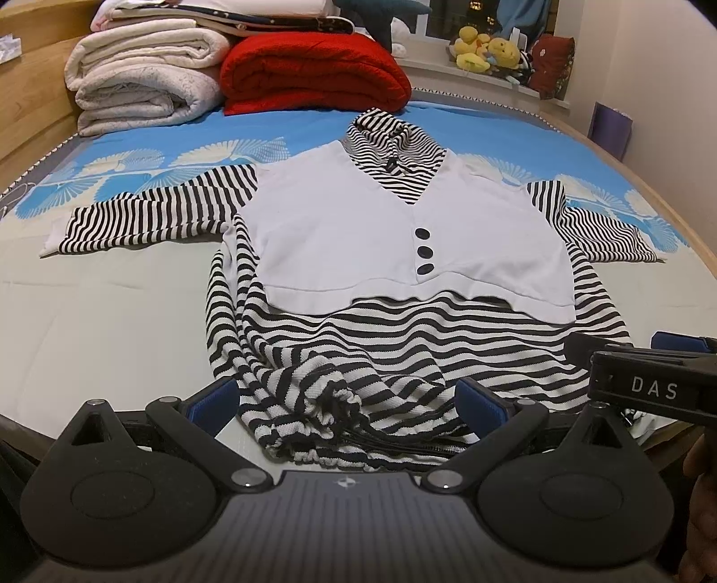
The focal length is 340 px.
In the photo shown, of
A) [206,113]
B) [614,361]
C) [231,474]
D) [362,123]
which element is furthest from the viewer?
[206,113]

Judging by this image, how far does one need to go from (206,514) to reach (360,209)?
1.500ft

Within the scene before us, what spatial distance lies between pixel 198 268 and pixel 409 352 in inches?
10.19

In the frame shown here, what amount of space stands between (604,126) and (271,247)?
1579 millimetres

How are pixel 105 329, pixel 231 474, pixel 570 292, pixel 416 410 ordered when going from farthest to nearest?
pixel 570 292
pixel 105 329
pixel 416 410
pixel 231 474

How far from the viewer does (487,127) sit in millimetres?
931

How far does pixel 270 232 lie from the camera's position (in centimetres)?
40.2

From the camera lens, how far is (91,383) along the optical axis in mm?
241

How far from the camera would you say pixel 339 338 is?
29.3cm

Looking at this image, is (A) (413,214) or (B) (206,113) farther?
(B) (206,113)

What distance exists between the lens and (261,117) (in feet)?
2.677

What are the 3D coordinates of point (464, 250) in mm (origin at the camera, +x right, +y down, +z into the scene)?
(145, -65, 410)

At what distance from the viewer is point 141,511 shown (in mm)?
42

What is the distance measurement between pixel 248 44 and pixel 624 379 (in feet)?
3.557

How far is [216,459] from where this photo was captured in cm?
6.4

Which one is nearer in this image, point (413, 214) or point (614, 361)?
point (614, 361)

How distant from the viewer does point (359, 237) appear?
16.48 inches

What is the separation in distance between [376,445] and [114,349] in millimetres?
268

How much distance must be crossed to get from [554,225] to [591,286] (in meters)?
0.185

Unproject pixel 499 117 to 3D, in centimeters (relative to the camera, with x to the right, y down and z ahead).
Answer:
(57.4, -71.1, 105.5)

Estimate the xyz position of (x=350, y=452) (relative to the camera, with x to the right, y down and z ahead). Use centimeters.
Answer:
(-0.1, 10.8, 22.1)

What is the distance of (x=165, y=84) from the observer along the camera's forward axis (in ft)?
2.307

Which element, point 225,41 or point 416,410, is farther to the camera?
point 225,41
